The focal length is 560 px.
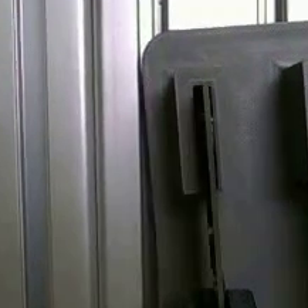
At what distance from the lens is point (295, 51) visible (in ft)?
0.591

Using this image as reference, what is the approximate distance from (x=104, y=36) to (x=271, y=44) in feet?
0.180

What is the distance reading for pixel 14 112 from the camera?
7.35 inches

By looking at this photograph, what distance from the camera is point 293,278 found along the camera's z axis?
18.1cm

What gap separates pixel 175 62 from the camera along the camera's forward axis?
18.2 centimetres

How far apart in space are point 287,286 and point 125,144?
71mm

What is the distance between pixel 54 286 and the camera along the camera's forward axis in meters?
0.188

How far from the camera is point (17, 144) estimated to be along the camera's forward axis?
18.7cm

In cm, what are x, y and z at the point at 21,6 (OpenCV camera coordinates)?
(-4.4, -4.9, 18.7)

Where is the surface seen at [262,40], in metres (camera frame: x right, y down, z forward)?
(0.035, -0.037, 0.180)

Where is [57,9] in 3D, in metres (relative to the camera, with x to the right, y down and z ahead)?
(-0.032, -0.048, 0.186)

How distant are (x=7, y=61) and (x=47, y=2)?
0.077 feet

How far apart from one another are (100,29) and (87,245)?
72mm

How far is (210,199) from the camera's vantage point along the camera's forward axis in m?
0.161

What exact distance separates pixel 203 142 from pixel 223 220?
3.3 cm

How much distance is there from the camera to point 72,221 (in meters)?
0.187

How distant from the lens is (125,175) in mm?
187

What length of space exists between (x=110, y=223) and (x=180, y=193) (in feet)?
0.085
